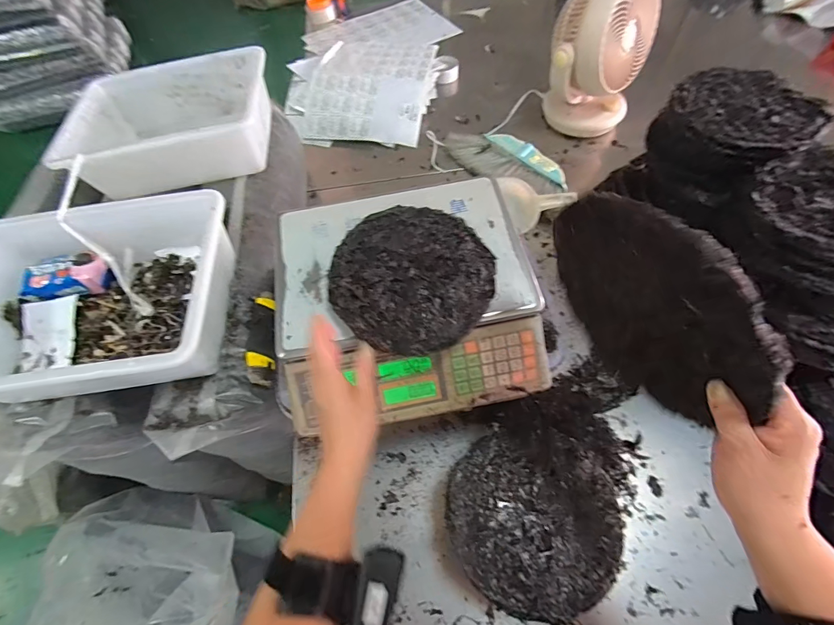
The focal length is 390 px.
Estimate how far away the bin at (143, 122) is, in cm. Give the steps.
Edges: (41, 158), (271, 111)
Real size ≈ 45.8 cm
Size in pixels = √((271 − 41)² + (158 − 111)²) = 235 px
Distance from the camera = focal length × real size / size in pixels = 390 × 45.8 / 235 = 76.0 cm
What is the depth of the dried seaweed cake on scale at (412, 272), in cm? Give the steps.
Edges: (327, 280), (496, 280)
Real size ≈ 20.3 cm
Size in pixels = 496 − 327 = 169 px
Distance from the camera = focal length × real size / size in pixels = 390 × 20.3 / 169 = 46.8 cm
